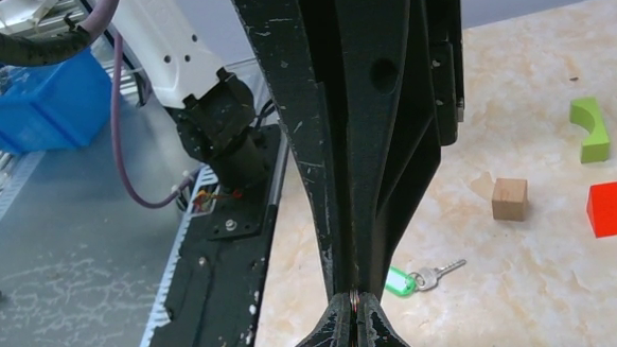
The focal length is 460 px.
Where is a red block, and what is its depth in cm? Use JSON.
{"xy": [604, 196], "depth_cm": 41.4}
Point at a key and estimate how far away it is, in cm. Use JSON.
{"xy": [426, 276], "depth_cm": 44.5}
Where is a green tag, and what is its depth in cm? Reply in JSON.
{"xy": [398, 283], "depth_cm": 44.7}
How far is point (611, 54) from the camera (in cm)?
57.2
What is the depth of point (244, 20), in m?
0.13
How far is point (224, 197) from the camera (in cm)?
58.6
